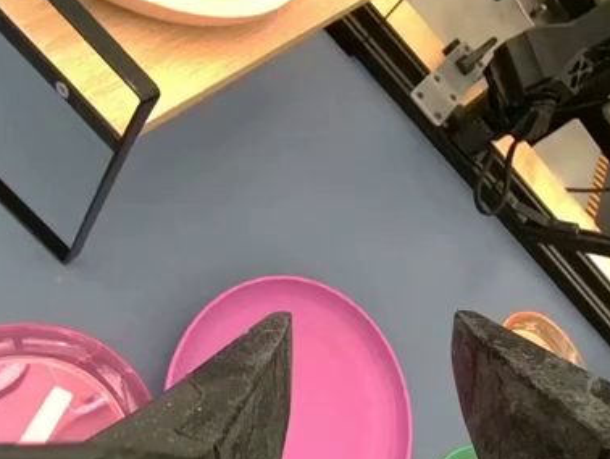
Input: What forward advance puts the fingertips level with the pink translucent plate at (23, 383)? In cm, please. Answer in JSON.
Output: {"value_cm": 15}
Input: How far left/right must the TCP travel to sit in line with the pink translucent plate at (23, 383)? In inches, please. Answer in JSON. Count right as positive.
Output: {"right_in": -7}
